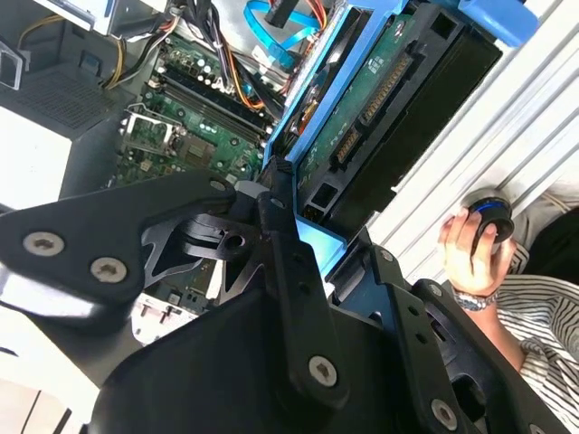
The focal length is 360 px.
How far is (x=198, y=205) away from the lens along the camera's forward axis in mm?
97

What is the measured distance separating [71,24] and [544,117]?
23.02 inches

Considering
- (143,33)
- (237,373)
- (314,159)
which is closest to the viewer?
(237,373)

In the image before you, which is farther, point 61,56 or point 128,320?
point 61,56

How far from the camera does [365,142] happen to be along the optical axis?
0.117 m

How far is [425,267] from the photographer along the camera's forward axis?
1.949ft

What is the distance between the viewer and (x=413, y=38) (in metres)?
0.101

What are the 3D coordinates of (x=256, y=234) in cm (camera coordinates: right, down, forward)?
(-0.9, 0.6, 10.7)

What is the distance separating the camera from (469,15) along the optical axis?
3.69 inches

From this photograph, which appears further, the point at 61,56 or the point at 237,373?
the point at 61,56

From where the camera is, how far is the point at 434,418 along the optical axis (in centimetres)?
6.6

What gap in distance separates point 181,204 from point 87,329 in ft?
0.126

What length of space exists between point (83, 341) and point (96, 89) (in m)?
0.433

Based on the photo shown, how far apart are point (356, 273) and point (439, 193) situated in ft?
1.443

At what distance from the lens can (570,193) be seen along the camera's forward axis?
0.737 m

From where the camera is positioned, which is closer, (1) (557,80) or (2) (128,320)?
(2) (128,320)

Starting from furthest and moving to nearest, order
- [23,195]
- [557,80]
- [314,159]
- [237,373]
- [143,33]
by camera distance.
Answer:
[557,80] > [23,195] > [143,33] > [314,159] > [237,373]

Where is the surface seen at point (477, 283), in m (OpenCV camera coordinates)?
(0.279, 0.101, 0.526)

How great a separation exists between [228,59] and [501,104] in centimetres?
33.9

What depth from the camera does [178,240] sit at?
10.4 cm

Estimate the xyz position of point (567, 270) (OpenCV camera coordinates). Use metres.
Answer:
(0.579, 0.115, 0.733)

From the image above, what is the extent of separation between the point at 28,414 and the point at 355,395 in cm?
158.8

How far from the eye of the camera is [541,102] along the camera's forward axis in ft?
1.447
